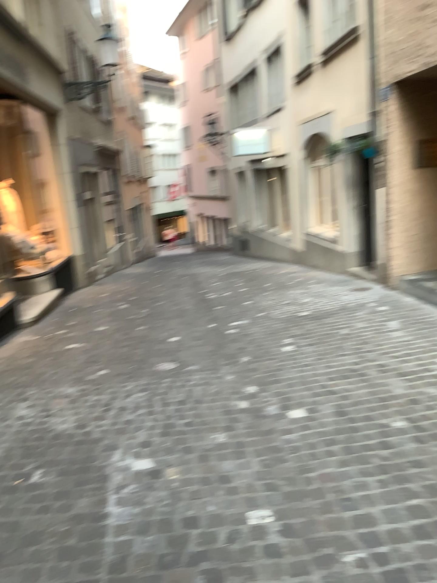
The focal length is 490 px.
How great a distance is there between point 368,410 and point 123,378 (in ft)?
6.50

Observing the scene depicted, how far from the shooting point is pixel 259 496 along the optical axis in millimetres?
2348

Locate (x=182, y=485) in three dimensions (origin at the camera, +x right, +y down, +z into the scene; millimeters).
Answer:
(-189, 990, 2471)

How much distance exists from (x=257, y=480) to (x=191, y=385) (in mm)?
1440

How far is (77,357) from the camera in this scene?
4633mm

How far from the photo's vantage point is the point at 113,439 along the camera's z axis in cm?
299

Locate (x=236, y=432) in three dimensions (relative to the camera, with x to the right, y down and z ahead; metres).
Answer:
(0.11, 0.88, 3.00)

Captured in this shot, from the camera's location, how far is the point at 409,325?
4781mm

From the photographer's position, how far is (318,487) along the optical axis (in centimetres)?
239

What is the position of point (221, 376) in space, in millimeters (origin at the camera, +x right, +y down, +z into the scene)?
(11, 705, 3998)

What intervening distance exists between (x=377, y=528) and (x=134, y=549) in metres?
1.04

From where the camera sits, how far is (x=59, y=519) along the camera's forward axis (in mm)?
2254

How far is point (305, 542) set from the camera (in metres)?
2.04

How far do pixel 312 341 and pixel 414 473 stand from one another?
7.30 ft

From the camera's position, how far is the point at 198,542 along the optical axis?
2059mm

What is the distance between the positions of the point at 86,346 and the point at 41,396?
4.17ft

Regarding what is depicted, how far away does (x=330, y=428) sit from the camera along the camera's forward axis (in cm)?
296
